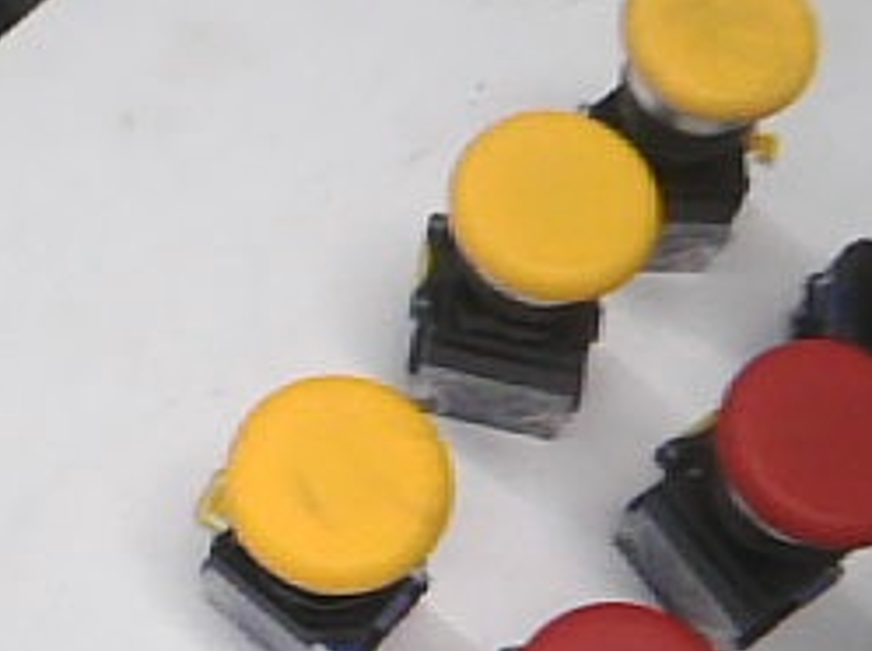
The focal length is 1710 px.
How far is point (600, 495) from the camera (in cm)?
36.8
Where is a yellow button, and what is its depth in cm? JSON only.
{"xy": [558, 204], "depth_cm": 30.8}
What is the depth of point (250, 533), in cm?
28.2
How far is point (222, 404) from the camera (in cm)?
36.7
